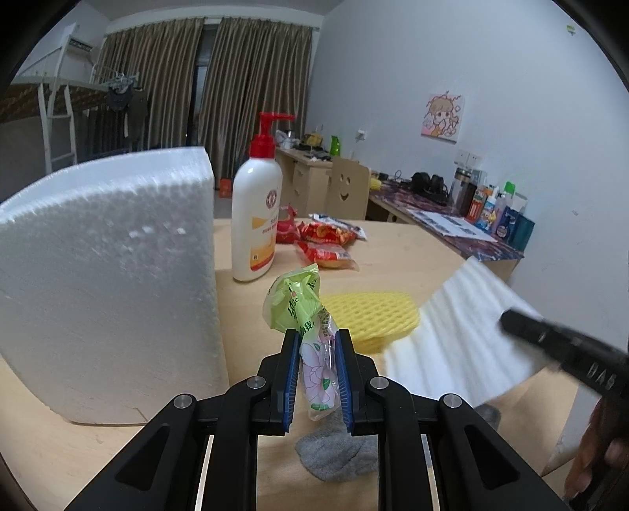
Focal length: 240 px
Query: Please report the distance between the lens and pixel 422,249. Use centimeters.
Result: 49.6
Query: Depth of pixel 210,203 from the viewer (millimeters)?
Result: 78
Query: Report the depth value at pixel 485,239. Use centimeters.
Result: 71.6
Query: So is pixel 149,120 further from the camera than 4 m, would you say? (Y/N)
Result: N.
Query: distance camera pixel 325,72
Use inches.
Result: 92.2
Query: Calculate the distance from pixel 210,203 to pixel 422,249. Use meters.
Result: 0.499
